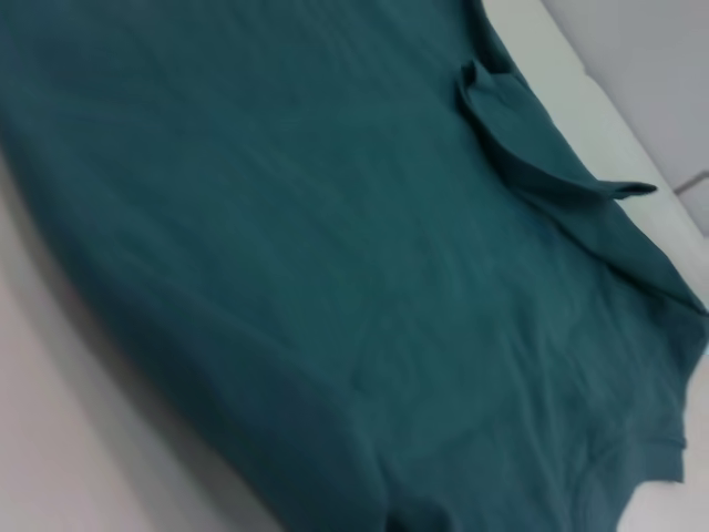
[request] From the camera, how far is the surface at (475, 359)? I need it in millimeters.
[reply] 318
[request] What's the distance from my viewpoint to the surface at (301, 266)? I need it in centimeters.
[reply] 27.0
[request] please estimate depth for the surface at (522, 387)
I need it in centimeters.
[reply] 33.2
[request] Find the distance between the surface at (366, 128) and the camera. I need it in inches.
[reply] 14.4
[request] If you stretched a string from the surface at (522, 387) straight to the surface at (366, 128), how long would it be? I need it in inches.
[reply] 6.2
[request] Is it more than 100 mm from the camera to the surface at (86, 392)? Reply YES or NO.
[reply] YES
